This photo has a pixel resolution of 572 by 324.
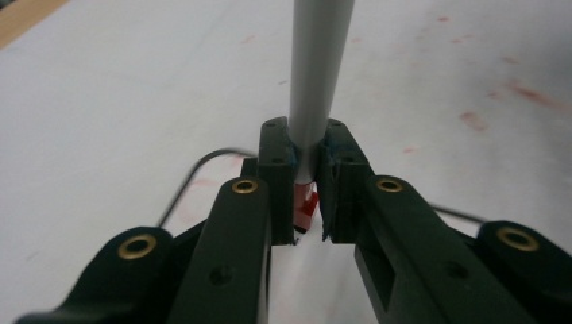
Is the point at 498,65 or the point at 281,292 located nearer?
the point at 281,292

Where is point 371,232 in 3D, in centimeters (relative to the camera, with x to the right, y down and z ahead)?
(2.2, 1.8, 7.4)

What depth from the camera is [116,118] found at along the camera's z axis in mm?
188

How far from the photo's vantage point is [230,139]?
17.3 cm

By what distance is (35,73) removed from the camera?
217mm

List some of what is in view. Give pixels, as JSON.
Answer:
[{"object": "marker", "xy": [317, 74]}]

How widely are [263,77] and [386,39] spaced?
3.84 inches

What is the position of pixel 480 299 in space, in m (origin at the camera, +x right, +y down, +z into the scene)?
(0.030, 0.021, 0.044)

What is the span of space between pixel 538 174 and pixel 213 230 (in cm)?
17.3

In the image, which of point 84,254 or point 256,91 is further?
point 256,91

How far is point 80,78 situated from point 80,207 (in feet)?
0.359

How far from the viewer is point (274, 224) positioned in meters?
0.082

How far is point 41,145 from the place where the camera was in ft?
0.585

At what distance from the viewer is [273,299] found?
12.2 cm

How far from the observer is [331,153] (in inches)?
3.43

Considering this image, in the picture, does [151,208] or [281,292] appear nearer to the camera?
[281,292]

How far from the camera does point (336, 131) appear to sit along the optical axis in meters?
0.097

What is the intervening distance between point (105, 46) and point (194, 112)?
11.3 centimetres
